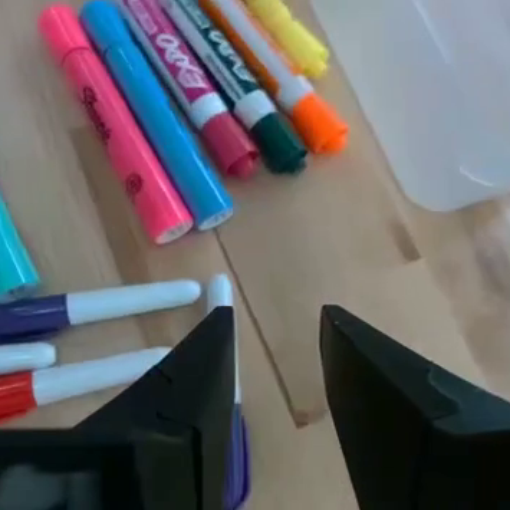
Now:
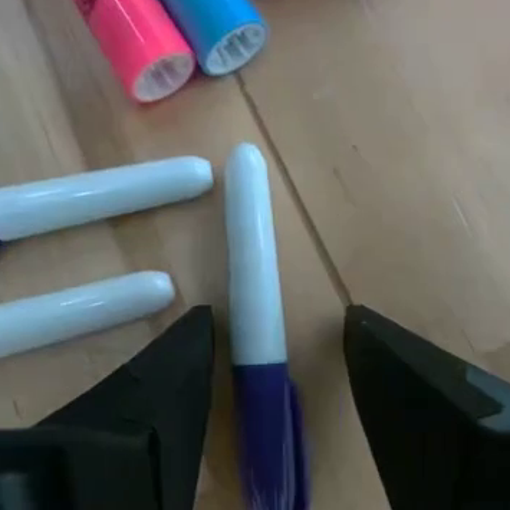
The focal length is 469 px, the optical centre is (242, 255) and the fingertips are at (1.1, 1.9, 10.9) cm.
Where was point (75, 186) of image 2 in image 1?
[119, 293]
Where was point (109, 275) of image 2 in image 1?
[135, 348]
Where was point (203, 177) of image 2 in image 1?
[195, 292]
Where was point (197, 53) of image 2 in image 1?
[195, 220]
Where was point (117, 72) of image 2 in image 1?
[146, 229]
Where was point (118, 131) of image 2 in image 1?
[141, 261]
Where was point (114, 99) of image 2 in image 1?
[140, 242]
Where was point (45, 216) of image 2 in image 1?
[99, 310]
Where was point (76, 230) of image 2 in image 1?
[114, 321]
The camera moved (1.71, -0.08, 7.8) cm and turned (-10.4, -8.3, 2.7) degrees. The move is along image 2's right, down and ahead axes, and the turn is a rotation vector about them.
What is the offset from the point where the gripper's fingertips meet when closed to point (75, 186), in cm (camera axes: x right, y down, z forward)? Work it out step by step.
Match in image 1: (119, 293)
Lens distortion: small
Without the rotation = (119, 293) rotated by (10.4, 8.3, -2.7) degrees = (189, 212)
Shift in x = 189 - 75 = 114 px
Pixels from centre = 189 - 242 = -53 px
Depth = (focal length * move right - pixels from centre * move ahead) / shift = (469 * 1.71 - (-53) * 7.8) / 114 = (801.99 - (-413.4)) / 114 = 1215.39 / 114 = 10.7 cm
Right of the camera = (x - centre x) * depth / focal length = (75 - 242) * 10.7 / 469 = -3.8 cm
Down from the camera = (y - centre y) * depth / focal length = (186 - 255) * 10.7 / 469 = -1.6 cm
From the fingertips = (right, down, depth) - fingertips = (-3.8, -1.6, 10.7) - (1.1, 1.9, 10.9) = (-4.9, -3.5, -0.2) cm
Between the fingers? no
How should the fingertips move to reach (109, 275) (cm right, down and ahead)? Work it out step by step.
Match in image 1: (135, 348)
Lens distortion: small
Without the rotation = (135, 348) rotated by (10.4, 8.3, -2.7) degrees = (209, 264)
Shift in x = 209 - 109 = 100 px
Pixels from centre = 209 - 242 = -33 px
Depth = (focal length * move right - pixels from centre * move ahead) / shift = (469 * 1.71 - (-33) * 7.8) / 100 = (801.99 - (-257.4)) / 100 = 1059.39 / 100 = 10.6 cm
Right of the camera = (x - centre x) * depth / focal length = (109 - 242) * 10.6 / 469 = -3.0 cm
Down from the camera = (y - centre y) * depth / focal length = (275 - 255) * 10.6 / 469 = 0.5 cm
From the fingertips = (right, down, depth) - fingertips = (-3.0, 0.5, 10.6) - (1.1, 1.9, 10.9) = (-4.1, -1.4, -0.3) cm
Between the fingers? maybe
